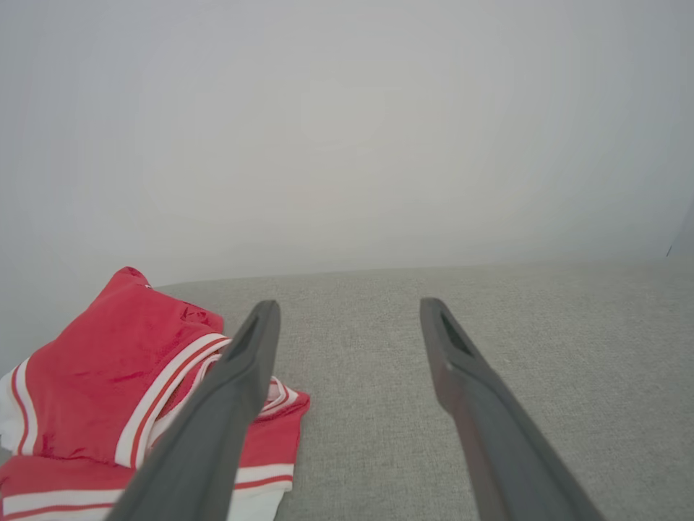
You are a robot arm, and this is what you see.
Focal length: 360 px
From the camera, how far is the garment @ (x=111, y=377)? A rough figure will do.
about 26 centimetres

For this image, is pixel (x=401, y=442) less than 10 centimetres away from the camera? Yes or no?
no

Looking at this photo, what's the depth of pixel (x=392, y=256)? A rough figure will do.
about 66 centimetres

